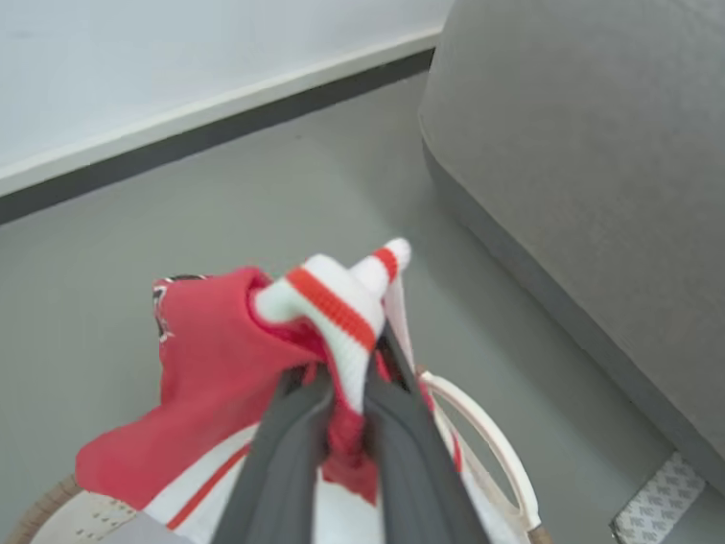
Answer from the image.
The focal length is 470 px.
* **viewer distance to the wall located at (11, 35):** 396 millimetres
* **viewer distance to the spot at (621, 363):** 434 millimetres
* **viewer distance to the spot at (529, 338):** 541 millimetres
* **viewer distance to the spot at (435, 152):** 511 millimetres
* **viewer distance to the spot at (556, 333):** 549 millimetres
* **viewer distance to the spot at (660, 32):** 312 millimetres
